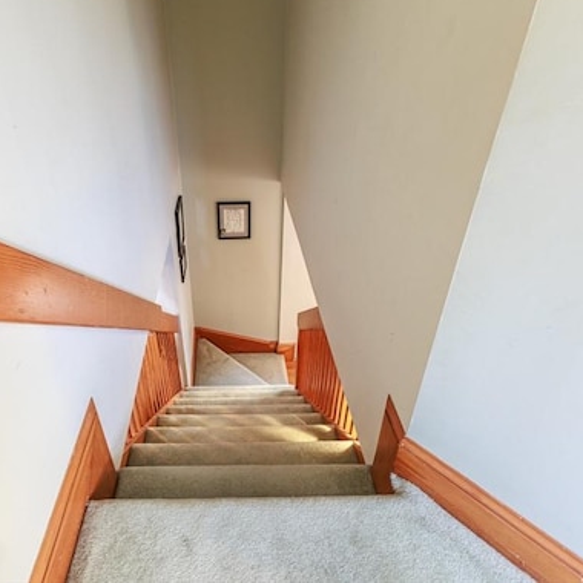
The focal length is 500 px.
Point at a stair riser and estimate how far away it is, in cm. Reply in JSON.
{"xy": [240, 434], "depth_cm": 230.8}
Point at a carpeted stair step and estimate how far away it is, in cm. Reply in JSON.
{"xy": [244, 480], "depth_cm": 160.2}
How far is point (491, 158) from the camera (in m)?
0.928
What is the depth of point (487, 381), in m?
1.114
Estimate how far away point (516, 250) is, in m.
0.978
